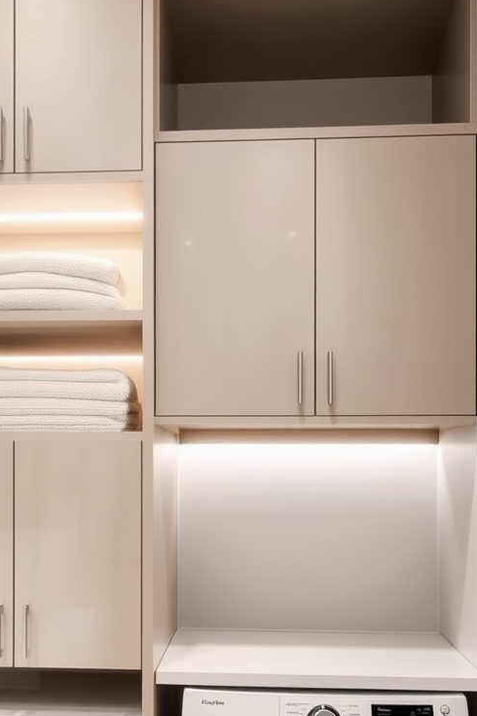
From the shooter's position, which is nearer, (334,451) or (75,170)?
(75,170)

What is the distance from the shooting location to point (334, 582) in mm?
2857

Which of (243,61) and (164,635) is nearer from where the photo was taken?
(164,635)

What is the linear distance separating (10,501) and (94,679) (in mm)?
675

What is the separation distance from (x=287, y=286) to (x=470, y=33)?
2.35 ft

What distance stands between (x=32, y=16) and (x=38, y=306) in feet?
2.25

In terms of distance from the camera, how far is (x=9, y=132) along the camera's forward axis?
233cm

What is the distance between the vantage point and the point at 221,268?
2.41 meters

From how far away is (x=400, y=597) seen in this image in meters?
2.84

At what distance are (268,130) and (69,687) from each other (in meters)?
1.53

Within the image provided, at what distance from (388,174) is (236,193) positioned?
370 millimetres

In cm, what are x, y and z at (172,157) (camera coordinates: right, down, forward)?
(-16, -48, 243)

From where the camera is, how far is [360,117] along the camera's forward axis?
3064 mm

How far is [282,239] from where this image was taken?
2.42m

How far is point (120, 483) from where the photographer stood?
2227 mm

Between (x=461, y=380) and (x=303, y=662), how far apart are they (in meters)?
0.78

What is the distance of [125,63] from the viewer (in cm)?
235

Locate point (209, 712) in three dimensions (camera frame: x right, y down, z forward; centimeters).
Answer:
(-6, 81, 214)

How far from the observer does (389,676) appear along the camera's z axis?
2.19m

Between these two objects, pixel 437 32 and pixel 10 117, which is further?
pixel 437 32

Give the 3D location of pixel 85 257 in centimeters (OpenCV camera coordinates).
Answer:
(-37, -24, 234)
